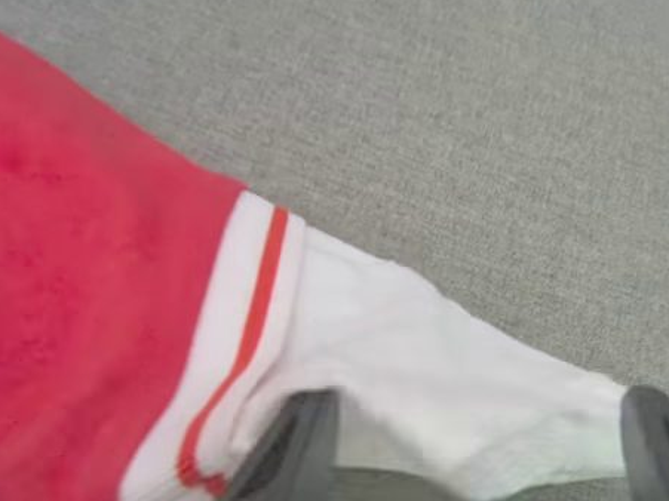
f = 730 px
(1) Of the spot at (499, 85) and the spot at (125, 349), is the latter farther from the camera? (yes/no)
Solution: No.
(2) depth of the spot at (588, 245) relative to the spot at (100, 454), how much more
Roughly is fine.
Solution: Approximately 74 millimetres.
(3) What is the depth value of the white sleeve at (441, 397)? Roughly is fine.
Solution: Roughly 137 millimetres.
